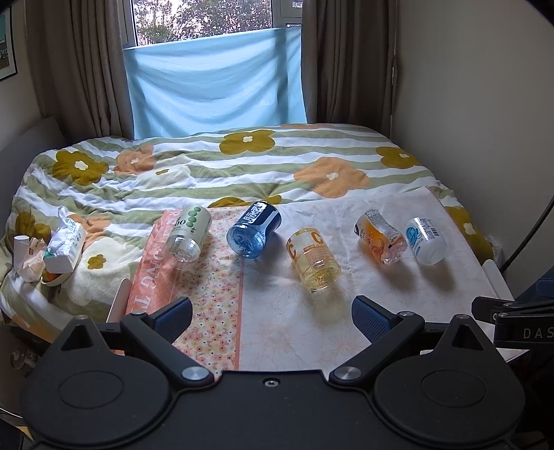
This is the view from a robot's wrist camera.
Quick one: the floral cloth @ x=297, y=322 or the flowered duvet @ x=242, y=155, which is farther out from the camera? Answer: flowered duvet
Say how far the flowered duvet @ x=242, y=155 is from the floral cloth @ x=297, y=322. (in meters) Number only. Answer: 0.887
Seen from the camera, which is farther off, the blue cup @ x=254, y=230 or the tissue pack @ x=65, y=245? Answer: tissue pack
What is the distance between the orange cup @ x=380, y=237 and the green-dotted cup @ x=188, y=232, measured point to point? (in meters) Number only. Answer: 0.304
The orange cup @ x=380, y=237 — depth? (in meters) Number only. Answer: 0.383
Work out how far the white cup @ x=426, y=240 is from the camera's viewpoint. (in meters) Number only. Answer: 0.368
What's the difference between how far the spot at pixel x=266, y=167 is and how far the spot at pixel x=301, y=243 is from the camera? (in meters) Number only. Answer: 0.624
